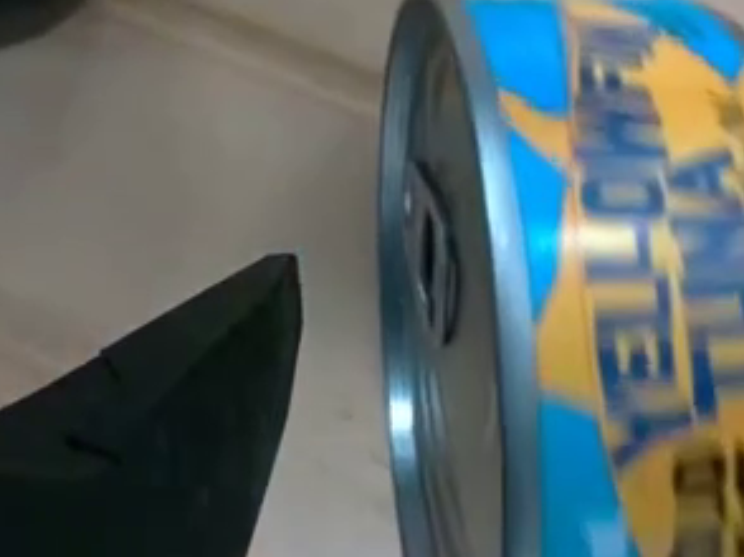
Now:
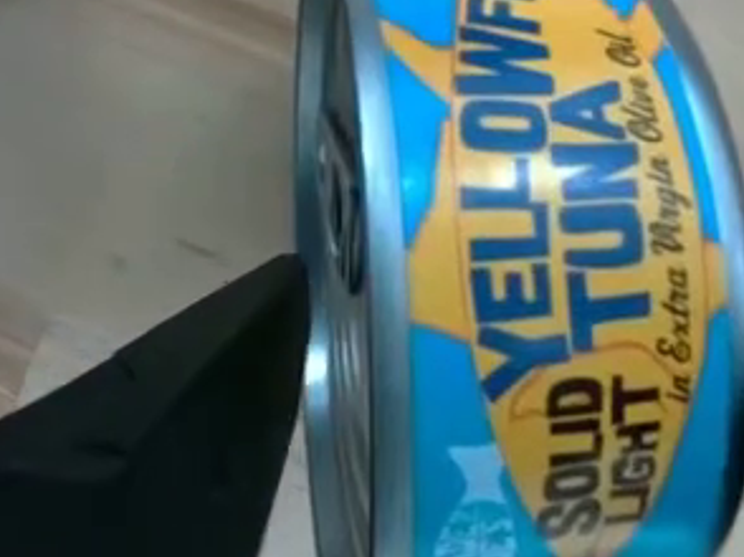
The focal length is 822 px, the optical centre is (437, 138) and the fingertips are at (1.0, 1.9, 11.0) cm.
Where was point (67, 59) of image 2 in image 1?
[161, 110]
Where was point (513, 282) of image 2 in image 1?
[638, 354]
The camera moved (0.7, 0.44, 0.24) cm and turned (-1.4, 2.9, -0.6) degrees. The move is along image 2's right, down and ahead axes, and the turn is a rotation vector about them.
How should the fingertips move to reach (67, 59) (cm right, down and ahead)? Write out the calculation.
Match in image 1: (161, 110)
Lens distortion: small
Corrected for the turn = (161, 110) rotated by (1.4, -2.9, 0.6) degrees = (114, 86)
Shift in x = 114 - 67 = 47 px
Pixels from centre = 114 - 437 = -323 px
Depth = (focal length × move right - pixels from centre × move ahead) / shift = (822 × 0.7 - (-323) × 0.24) / 47 = (575.4 - (-77.52)) / 47 = 652.92 / 47 = 13.9 cm
Right of the camera = (x - centre x) × depth / focal length = (67 - 437) × 13.9 / 822 = -6.3 cm
Down from the camera = (y - centre y) × depth / focal length = (59 - 138) × 13.9 / 822 = -1.3 cm
Offset = (right, down, depth) - fingertips = (-6.3, -1.3, 13.9) - (1.0, 1.9, 11.0) = (-7.3, -3.2, 2.9) cm
Between the fingers? no
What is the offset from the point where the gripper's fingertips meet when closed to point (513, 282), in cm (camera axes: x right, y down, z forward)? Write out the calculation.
Match in image 1: (638, 354)
Lens distortion: small
Corrected for the turn = (638, 354) rotated by (1.4, -2.9, 0.6) degrees = (591, 332)
Shift in x = 591 - 513 = 78 px
Pixels from centre = 591 - 437 = 154 px
Depth = (focal length × move right - pixels from centre × move ahead) / shift = (822 × 0.7 - 154 × 0.24) / 78 = (575.4 - 36.96) / 78 = 538.44 / 78 = 6.9 cm
Right of the camera = (x - centre x) × depth / focal length = (513 - 437) × 6.9 / 822 = 0.6 cm
Down from the camera = (y - centre y) × depth / focal length = (282 - 138) × 6.9 / 822 = 1.2 cm
Offset = (right, down, depth) - fingertips = (0.6, 1.2, 6.9) - (1.0, 1.9, 11.0) = (-0.4, -0.7, -4.1) cm
Between the fingers? no
